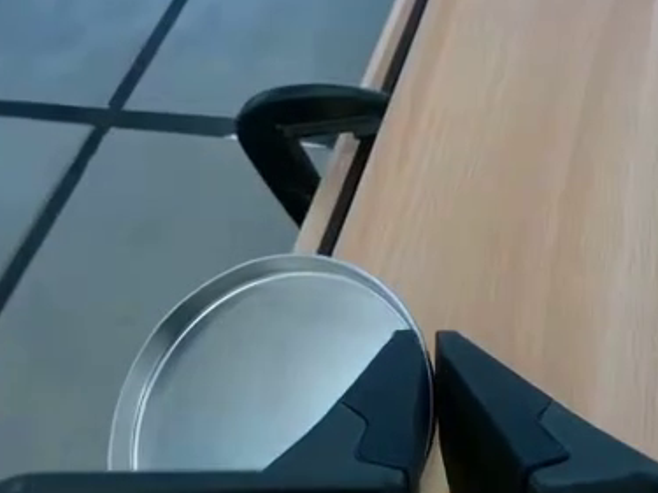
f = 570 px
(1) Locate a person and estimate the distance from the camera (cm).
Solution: Can't see any person.
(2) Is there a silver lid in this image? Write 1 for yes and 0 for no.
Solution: 1
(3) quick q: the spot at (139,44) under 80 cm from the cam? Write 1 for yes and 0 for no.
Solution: 0
